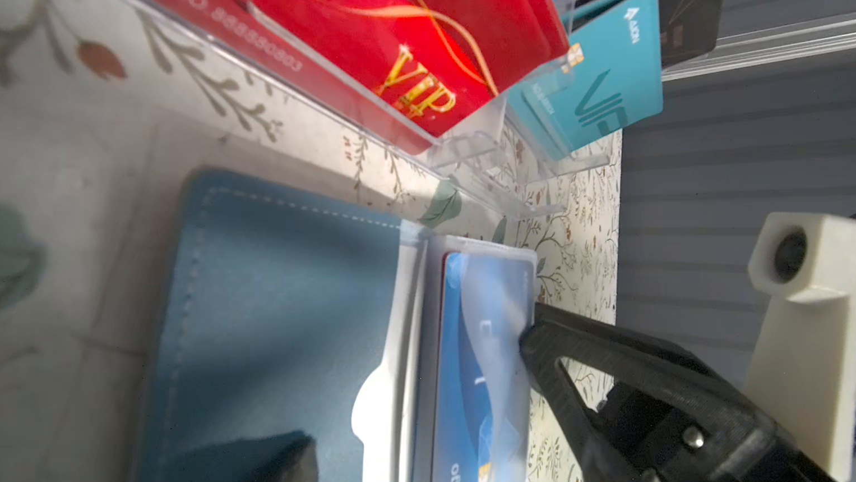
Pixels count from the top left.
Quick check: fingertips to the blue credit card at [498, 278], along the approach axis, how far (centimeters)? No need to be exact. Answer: Moving straight along its axis, the tool tip reaches the level of the blue credit card at [498, 278] after 6 cm.
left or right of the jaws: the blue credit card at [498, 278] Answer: Aligning the TCP with the blue credit card at [498, 278] requires a shift to the right.
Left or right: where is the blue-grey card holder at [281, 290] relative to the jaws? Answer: Relative to the gripper, the blue-grey card holder at [281, 290] is on the left.
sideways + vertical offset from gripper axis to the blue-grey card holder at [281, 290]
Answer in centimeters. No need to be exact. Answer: To center the blue-grey card holder at [281, 290] on the tool axis, the gripper moves 4 cm left and 4 cm up.
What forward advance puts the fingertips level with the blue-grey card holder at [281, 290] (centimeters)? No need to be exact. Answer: The forward offset of the blue-grey card holder at [281, 290] from the gripper's fingertips along the approach axis is 1 cm.
